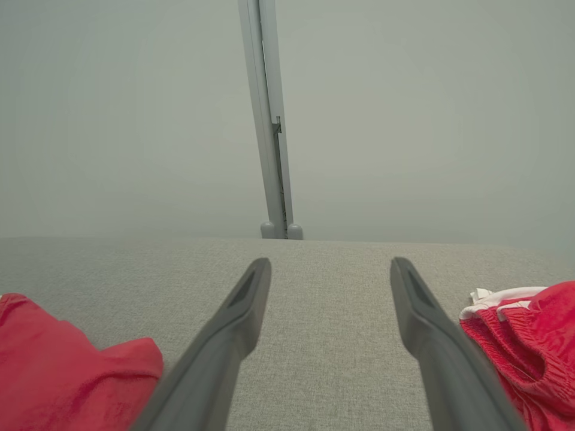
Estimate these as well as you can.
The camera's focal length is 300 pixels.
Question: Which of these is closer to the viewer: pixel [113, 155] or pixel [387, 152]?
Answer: Pixel [387, 152]

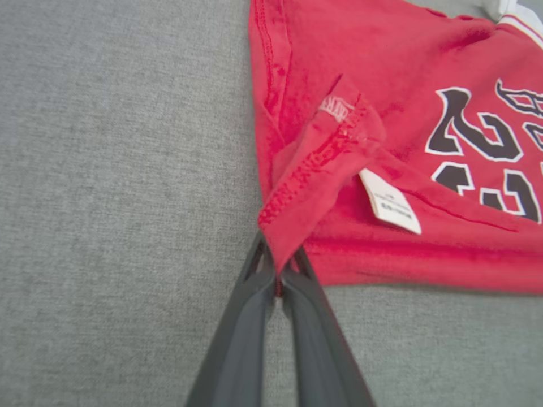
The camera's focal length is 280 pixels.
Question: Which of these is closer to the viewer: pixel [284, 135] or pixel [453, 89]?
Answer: Pixel [284, 135]

